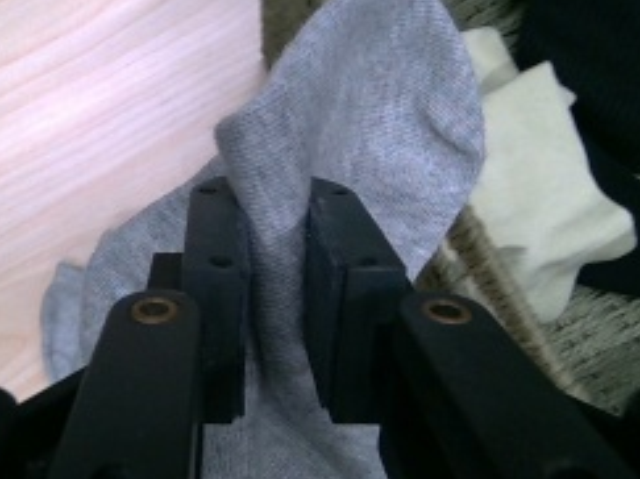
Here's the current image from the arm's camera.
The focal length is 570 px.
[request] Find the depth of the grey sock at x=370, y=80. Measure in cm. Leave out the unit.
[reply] 13.6
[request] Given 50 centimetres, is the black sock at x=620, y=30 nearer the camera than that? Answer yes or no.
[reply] Yes
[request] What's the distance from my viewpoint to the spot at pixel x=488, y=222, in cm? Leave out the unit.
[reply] 26.2
